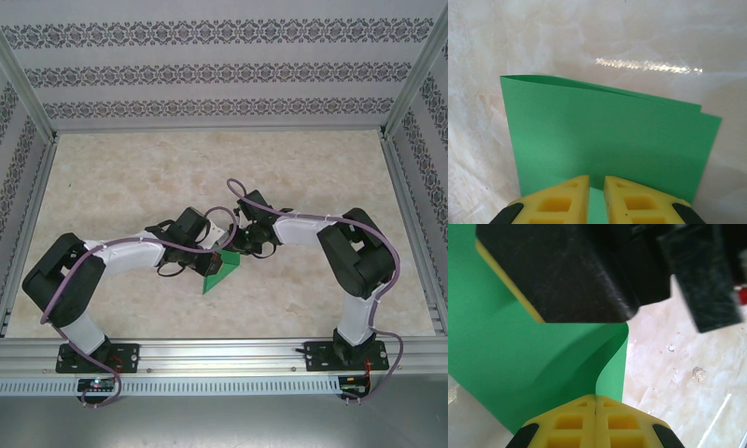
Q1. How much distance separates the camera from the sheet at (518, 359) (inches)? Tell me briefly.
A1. Around 4.1 inches.

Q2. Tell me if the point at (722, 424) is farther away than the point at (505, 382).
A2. Yes.

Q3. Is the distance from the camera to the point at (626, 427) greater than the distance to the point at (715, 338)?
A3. No.

